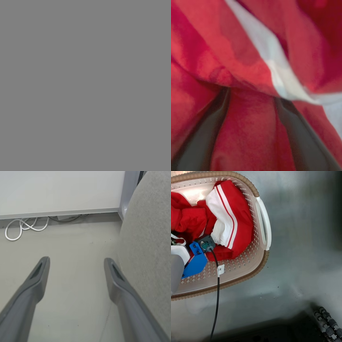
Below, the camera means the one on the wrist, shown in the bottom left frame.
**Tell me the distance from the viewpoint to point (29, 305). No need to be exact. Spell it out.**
Three inches

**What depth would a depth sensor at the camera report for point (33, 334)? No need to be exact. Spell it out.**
Thirteen inches

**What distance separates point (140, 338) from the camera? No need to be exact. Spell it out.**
Two inches

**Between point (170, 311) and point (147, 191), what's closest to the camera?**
Point (170, 311)

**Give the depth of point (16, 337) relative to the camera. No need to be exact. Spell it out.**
Two inches

